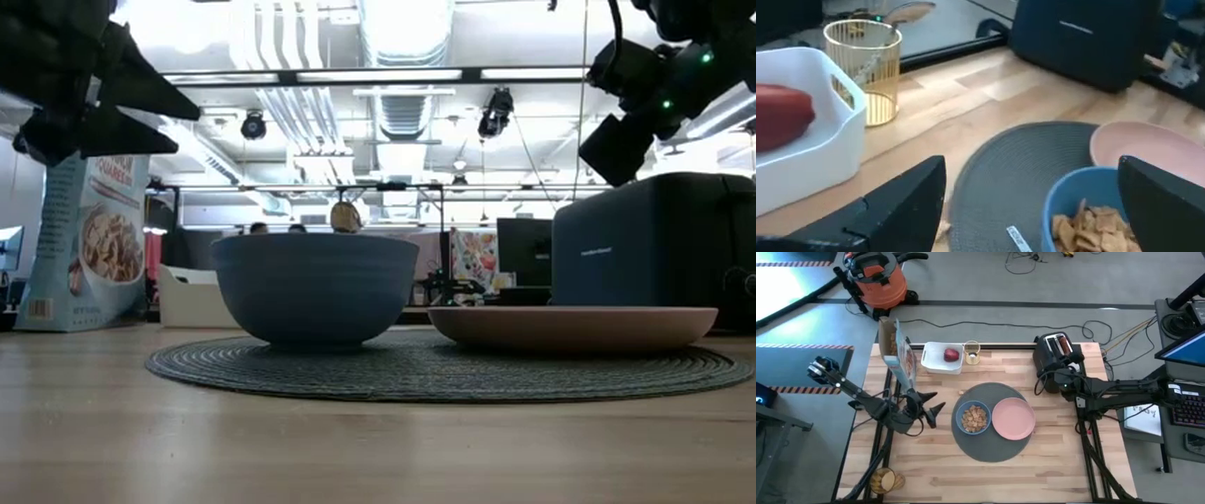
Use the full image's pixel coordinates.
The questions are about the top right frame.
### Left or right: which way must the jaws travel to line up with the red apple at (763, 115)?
left

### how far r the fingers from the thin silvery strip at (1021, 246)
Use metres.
about 0.208 m

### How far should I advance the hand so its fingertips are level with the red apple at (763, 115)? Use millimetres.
about 175 mm

